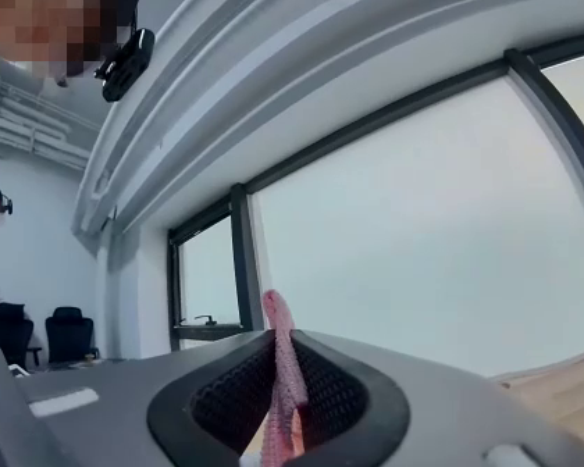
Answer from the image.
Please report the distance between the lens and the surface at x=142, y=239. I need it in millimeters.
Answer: 1483
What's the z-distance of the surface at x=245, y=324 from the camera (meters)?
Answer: 1.028
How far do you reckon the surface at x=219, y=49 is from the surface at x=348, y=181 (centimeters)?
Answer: 81.3
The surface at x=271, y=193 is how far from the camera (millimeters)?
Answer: 1234
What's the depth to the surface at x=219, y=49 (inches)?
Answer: 25.3
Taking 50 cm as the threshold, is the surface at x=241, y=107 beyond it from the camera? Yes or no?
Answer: Yes.
